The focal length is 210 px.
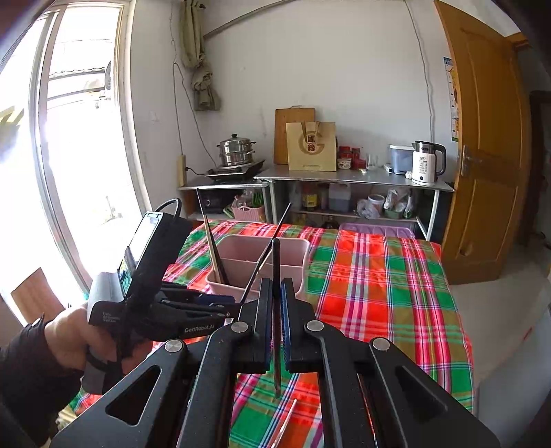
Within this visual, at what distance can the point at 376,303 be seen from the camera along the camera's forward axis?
0.356m

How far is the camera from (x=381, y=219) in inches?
53.85

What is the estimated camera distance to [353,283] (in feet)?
1.369

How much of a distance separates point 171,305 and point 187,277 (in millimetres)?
337

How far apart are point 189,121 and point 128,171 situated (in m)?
0.627

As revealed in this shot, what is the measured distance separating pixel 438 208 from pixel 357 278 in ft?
3.243

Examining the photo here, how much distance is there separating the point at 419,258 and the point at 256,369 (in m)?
0.536

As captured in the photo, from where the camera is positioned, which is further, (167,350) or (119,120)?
(119,120)

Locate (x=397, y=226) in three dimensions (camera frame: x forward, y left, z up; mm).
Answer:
(1349, -897, 35)

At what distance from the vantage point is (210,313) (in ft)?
0.599

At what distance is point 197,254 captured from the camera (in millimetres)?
579

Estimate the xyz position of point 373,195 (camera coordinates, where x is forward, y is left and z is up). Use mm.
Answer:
(1433, -739, 265)

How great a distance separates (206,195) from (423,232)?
1.596 m

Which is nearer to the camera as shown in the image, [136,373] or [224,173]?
[136,373]

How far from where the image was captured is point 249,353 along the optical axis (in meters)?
0.069

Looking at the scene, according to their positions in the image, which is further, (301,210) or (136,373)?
(301,210)

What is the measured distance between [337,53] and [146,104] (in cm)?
139.7

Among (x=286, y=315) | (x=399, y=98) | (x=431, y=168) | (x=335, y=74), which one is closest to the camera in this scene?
(x=286, y=315)

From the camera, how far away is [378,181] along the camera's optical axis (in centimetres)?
105.2

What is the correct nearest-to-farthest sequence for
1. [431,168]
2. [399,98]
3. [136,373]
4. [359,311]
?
1. [136,373]
2. [359,311]
3. [431,168]
4. [399,98]

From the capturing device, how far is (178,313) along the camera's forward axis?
16.0 cm

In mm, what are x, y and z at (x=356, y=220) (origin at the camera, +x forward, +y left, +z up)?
(1488, -611, 81)

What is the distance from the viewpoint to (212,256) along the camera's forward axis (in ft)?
1.066
